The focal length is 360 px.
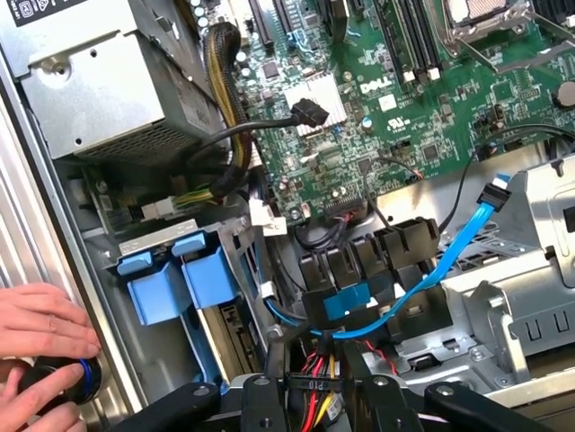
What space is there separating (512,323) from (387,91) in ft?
0.681

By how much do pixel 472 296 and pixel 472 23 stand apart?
23.3 cm

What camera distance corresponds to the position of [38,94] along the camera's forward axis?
17.4 cm

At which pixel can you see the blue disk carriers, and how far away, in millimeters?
(172, 283), 194 millimeters

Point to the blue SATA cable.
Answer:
[449, 261]

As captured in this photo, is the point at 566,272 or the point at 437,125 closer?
the point at 566,272

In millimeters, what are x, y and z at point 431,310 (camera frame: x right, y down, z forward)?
(100, 62, 243)

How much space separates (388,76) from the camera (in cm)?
30.8

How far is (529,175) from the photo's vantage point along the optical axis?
23.1 centimetres

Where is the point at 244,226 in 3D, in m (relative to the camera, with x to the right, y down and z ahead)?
(-0.031, 0.004, 0.259)

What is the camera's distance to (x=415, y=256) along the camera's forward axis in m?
0.246

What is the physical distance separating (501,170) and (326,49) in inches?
7.65

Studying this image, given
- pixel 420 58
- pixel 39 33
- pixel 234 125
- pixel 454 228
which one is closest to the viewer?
pixel 39 33

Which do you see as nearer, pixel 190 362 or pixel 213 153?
pixel 190 362

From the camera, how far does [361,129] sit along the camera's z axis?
1.027 feet

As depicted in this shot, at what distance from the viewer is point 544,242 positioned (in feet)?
0.769

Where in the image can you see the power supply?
(100, 81)

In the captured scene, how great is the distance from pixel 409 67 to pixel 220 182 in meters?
0.183

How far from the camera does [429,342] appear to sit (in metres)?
0.248

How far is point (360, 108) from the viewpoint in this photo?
1.021 feet
